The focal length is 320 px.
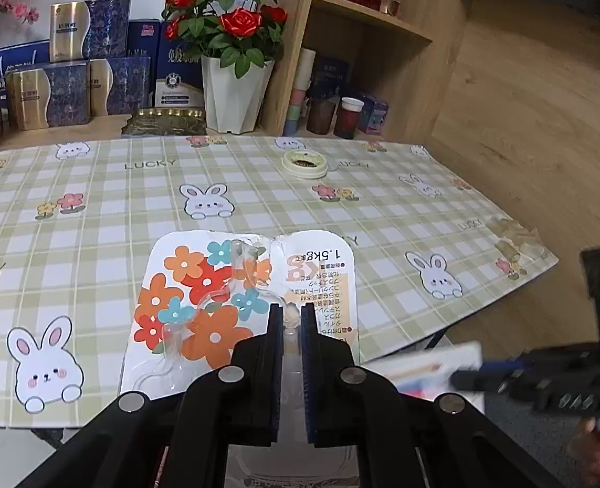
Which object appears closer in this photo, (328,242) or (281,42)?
(328,242)

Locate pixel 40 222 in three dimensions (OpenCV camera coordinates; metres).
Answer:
(-0.346, -0.024, 0.328)

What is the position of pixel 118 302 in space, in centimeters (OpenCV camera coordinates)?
(-18.0, 6.0, 28.2)

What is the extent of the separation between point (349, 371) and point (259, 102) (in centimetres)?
76.0

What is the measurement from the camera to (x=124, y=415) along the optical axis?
6.0 cm

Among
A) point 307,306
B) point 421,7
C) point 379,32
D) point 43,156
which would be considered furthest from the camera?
point 379,32

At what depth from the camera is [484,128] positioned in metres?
0.792

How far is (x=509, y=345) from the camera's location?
77.7 cm

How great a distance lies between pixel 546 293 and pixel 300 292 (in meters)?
0.858

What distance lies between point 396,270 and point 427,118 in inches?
28.18

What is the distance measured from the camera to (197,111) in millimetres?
827

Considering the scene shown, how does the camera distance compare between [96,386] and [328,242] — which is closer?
[328,242]

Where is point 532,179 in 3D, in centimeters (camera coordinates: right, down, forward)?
(62.1, -16.2, 68.5)

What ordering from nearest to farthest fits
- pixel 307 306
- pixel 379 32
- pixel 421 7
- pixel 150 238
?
pixel 307 306, pixel 150 238, pixel 421 7, pixel 379 32

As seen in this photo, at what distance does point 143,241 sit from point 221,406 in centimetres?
34.0

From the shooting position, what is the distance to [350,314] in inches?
5.39

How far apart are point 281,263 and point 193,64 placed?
88.0cm

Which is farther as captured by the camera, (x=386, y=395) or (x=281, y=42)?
(x=281, y=42)

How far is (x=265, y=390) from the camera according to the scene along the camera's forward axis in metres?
0.077

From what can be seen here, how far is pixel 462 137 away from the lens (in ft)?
2.850

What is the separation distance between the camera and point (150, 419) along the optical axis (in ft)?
0.211

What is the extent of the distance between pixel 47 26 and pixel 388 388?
1.117 m

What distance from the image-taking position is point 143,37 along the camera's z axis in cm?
66.5
